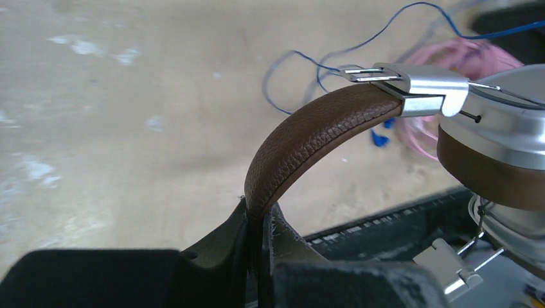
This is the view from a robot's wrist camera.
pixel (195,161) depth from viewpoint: 12.3 inches.
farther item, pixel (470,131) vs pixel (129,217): Pixel (129,217).
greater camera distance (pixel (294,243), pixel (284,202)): Pixel (284,202).
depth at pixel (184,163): 12.1 inches.
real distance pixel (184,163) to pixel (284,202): 5.5 inches.
